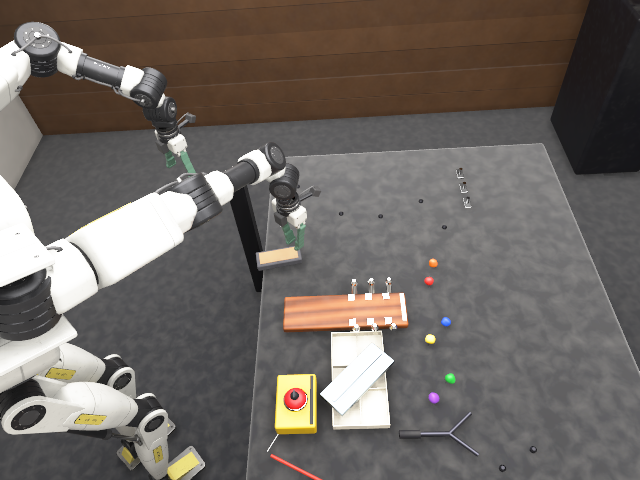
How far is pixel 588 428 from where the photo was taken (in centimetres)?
124.9

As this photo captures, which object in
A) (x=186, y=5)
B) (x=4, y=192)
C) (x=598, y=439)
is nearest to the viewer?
(x=4, y=192)

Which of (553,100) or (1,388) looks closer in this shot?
(1,388)

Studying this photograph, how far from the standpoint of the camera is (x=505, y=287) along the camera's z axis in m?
1.519

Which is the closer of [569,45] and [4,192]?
[4,192]

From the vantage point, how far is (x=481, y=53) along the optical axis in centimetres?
298.1

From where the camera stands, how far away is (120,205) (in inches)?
116.57

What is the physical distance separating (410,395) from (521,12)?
2.341 m

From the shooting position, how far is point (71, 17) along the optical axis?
2.813 metres

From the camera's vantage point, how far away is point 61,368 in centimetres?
145.4

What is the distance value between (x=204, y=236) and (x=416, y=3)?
65.64 inches

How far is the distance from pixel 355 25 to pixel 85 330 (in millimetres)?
2095

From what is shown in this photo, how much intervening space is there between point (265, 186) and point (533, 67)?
171.3 cm

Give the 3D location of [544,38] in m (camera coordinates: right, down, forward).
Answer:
(1.253, -1.125, 2.911)

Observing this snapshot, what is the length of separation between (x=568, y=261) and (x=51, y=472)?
6.687 ft

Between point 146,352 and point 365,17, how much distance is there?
2.047m

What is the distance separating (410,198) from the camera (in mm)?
1771

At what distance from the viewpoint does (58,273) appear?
837mm

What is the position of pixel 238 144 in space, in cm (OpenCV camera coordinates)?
(-50.5, -59.2, 323.4)

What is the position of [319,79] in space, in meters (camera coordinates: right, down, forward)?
(-0.003, -0.957, 3.110)

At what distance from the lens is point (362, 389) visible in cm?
131.5

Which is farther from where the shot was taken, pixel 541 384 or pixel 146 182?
pixel 146 182

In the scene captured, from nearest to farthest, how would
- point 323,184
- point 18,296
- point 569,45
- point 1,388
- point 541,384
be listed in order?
point 18,296
point 1,388
point 541,384
point 323,184
point 569,45
